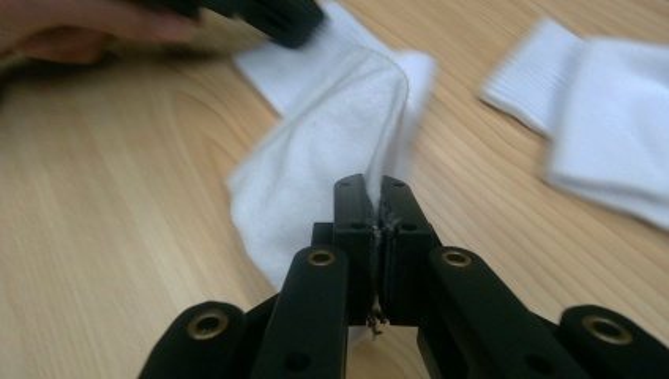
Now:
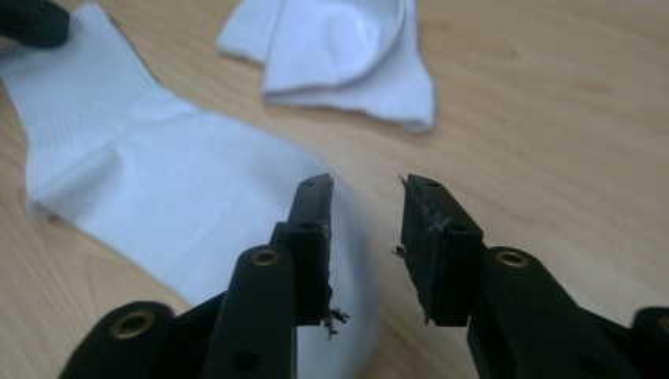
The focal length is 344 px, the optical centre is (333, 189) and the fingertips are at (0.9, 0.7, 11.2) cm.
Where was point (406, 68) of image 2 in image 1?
out of view
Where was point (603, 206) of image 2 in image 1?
out of view
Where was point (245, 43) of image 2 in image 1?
[519, 99]
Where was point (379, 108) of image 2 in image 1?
out of view
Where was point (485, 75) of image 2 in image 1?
out of view
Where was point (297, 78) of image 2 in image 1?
[605, 171]
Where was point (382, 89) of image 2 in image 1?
out of view
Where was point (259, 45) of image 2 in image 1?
[537, 105]
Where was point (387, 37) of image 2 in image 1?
out of view
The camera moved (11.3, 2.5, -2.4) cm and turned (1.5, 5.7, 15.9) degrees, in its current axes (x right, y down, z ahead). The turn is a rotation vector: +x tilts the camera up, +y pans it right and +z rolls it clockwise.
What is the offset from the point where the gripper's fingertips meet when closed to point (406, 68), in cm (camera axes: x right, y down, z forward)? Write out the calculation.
In image 1: out of view, so can't triangulate
Estimated depth ≈ 17.6 cm
Right of the camera = (x - centre x) · depth / focal length = (406 - 333) · 17.6 / 344 = 3.7 cm
Down from the camera = (y - centre y) · depth / focal length = (68 - 189) · 17.6 / 344 = -6.2 cm
From the fingertips = (right, down, depth) - fingertips = (3.7, -6.2, 17.6) - (0.9, 0.7, 11.2) = (2.8, -6.9, 6.4) cm
Would closing now pinch that exact spot? no
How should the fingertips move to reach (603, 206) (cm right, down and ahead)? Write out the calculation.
In image 1: out of view, so can't triangulate
Estimated depth ≈ 15.0 cm
Right of the camera = (x - centre x) · depth / focal length = (603 - 333) · 15.0 / 344 = 11.8 cm
Down from the camera = (y - centre y) · depth / focal length = (206 - 189) · 15.0 / 344 = 0.7 cm
From the fingertips = (right, down, depth) - fingertips = (11.8, 0.7, 15.0) - (0.9, 0.7, 11.2) = (10.9, 0.0, 3.8) cm
Would closing now pinch that exact spot? no
